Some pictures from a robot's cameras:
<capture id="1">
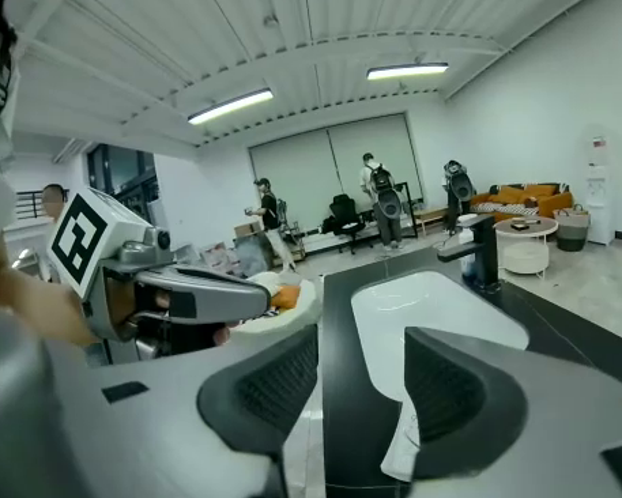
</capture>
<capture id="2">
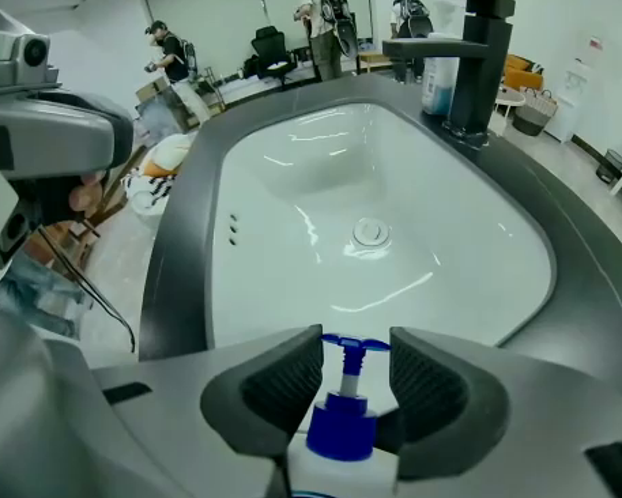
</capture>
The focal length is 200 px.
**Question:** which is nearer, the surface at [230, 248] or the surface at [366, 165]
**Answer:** The closer one is the surface at [230, 248].

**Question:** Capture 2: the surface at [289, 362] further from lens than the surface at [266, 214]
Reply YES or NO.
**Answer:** NO

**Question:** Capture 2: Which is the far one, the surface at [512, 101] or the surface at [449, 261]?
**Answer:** The surface at [512, 101] is more distant.

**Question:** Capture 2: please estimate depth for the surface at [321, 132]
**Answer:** The surface at [321, 132] sits about 1.2 ft away.

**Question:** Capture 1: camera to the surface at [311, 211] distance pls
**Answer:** The depth is 14.4 ft.

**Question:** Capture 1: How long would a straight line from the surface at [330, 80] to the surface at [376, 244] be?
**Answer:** It comes to 10.2 ft.

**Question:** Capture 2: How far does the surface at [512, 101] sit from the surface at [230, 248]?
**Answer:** roughly 6.3 ft

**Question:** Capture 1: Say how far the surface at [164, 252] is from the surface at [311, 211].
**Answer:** Best guess: 14.0 ft.

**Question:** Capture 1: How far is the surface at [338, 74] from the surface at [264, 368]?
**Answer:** Around 12.3 ft.

